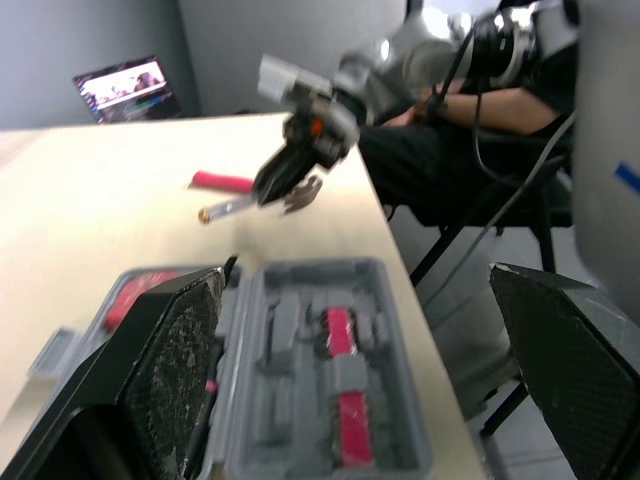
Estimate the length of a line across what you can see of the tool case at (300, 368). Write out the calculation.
True size: about 12.8 cm
Edge pixels: (218, 368), (408, 368)
Size in pixels = 408 - 218 = 190 px
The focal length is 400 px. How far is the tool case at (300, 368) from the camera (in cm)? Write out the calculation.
Distance from the camera = focal length * true size / size in pixels = 400 * 12.8 / 190 = 26.9 cm
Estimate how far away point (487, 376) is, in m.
0.407
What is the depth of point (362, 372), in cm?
26.4
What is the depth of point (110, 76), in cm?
89.8
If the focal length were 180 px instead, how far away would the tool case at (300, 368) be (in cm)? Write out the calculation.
Distance from the camera = focal length * true size / size in pixels = 180 * 12.8 / 190 = 12.1 cm
